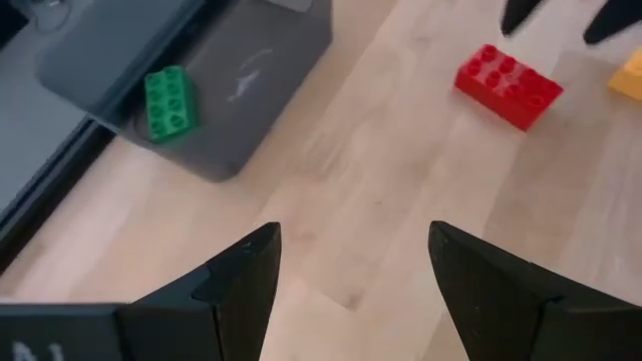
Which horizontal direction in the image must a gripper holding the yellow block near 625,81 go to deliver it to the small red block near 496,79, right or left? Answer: left
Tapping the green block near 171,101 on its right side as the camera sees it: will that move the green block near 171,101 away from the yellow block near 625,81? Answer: yes
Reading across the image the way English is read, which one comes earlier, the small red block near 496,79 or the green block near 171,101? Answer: the green block
